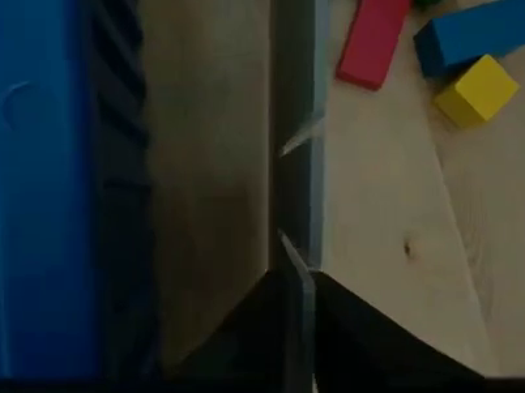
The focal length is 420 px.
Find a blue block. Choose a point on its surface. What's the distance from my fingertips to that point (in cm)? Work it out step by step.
Where the fingertips would meet: pixel (296, 289), depth ≈ 11.0 cm
Blue block: pixel (491, 28), depth ≈ 26.5 cm
Forward = object depth − fingertip depth = 26.5 − 11.0 = 15.5 cm
Right of the fingertips ≈ 13.8 cm
Down from the fingertips ≈ -13.8 cm
Straight-line distance = √(forward² + right² + down²) = √(15.5² + 13.8² + (-13.8)²) = 24.9 cm
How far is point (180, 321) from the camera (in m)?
0.28
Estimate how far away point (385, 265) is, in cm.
28.4
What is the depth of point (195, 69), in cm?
27.6
